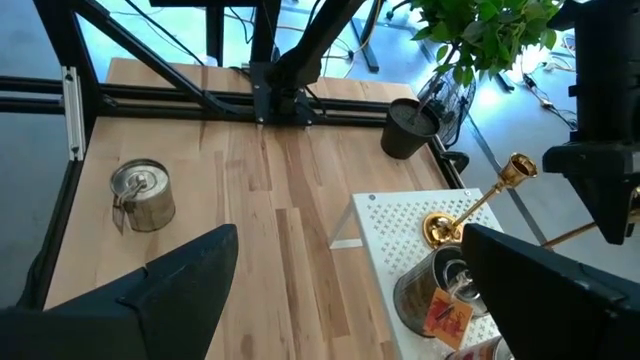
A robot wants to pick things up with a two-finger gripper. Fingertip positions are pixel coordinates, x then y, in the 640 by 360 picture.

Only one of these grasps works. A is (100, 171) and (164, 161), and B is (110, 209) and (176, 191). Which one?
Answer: B

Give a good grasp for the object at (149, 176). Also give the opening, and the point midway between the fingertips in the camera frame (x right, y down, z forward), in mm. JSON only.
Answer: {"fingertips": [[109, 199], [175, 182]], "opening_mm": 90, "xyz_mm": [-276, 15, 485]}

